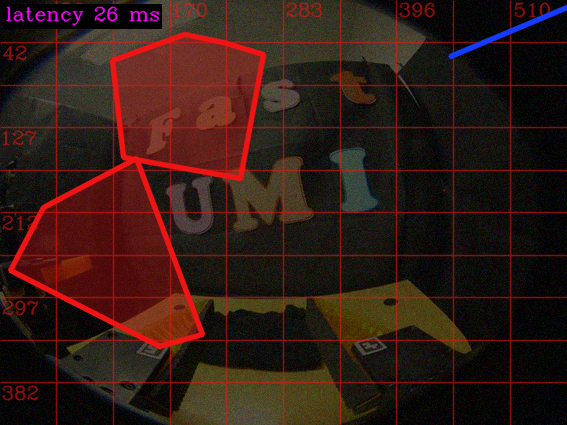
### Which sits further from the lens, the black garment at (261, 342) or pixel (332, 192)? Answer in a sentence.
Of pixel (332, 192) and the black garment at (261, 342), the one with the larger depth is pixel (332, 192).

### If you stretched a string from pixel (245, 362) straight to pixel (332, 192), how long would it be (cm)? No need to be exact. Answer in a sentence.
The segment joining pixel (245, 362) and pixel (332, 192) has a length of 70cm.

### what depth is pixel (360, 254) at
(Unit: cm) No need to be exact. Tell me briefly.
The estimated depth of pixel (360, 254) from the camera is 70cm.

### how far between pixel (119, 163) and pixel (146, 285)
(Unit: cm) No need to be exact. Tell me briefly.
The estimated distance from pixel (146, 285) to pixel (119, 163) is 93cm.

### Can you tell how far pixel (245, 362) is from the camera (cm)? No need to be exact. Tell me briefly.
The camera sees pixel (245, 362) at a depth of 32cm.

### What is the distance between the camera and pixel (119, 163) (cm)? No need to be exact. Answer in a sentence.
The distance from the camera to pixel (119, 163) comes out to 91cm.

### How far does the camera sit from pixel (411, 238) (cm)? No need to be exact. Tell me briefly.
From the viewpoint of this photo, pixel (411, 238) is 66cm away.

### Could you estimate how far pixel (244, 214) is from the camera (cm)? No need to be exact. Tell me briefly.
Pixel (244, 214) appears at a camera distance of 80cm.

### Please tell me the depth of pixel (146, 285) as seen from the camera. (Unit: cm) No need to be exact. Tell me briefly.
The picture puts pixel (146, 285) at a depth of 88cm.

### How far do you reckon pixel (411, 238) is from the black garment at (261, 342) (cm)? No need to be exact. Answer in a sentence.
Measured in 3D, the distance from pixel (411, 238) to the black garment at (261, 342) is 69cm.

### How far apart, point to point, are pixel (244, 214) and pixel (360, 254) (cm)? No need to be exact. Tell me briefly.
The real-world distance between pixel (244, 214) and pixel (360, 254) is approximately 51cm.

